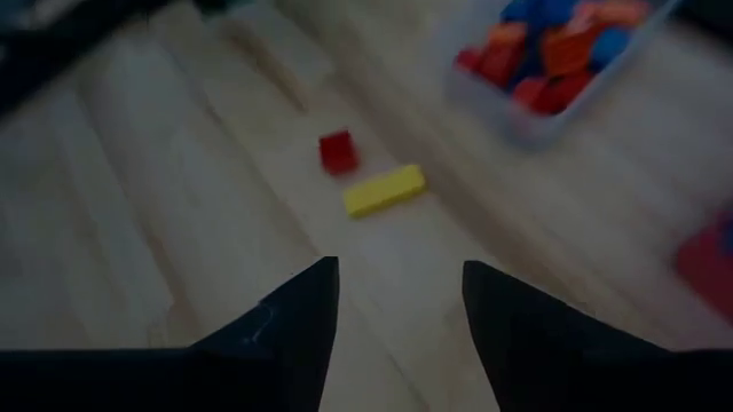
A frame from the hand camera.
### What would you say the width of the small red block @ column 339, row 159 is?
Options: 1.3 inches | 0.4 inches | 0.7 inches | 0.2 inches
1.3 inches

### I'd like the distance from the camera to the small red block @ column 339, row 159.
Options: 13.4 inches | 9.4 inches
13.4 inches

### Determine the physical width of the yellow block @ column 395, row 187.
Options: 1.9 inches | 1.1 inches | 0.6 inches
1.1 inches

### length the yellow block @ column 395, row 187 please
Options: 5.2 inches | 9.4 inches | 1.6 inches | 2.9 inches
2.9 inches

